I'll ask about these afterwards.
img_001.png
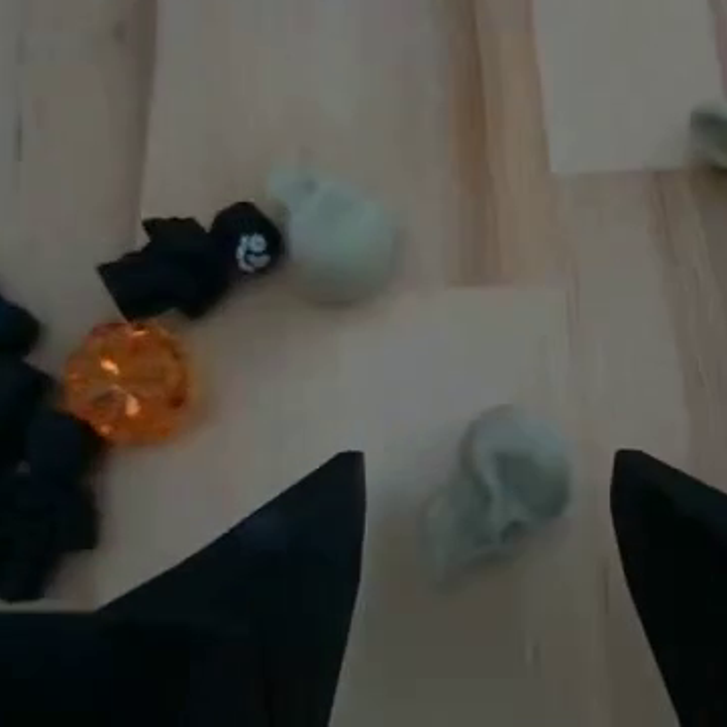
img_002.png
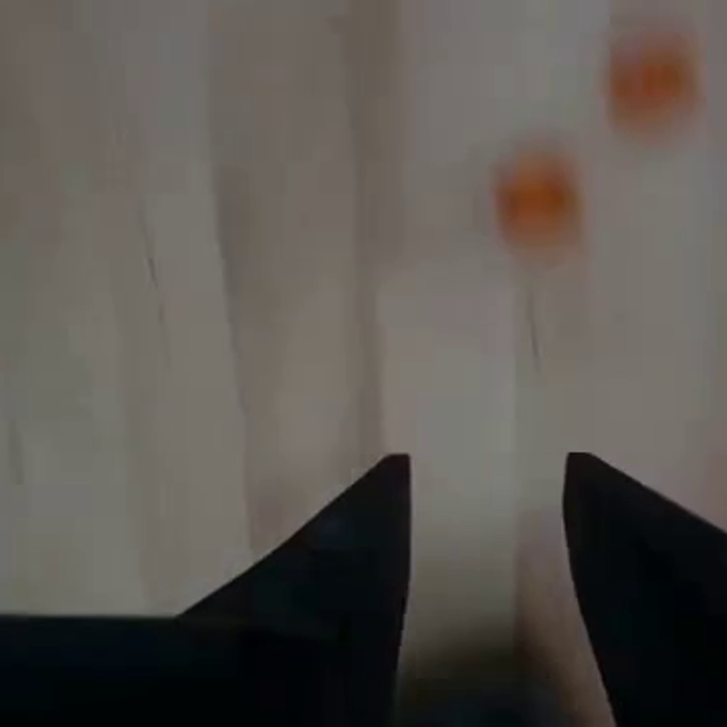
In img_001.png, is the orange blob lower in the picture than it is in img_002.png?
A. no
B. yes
B. yes
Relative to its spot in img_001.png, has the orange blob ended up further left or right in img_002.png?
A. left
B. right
B. right
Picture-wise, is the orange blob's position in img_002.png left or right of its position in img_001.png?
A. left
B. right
B. right
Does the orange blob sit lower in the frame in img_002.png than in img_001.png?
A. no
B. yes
A. no
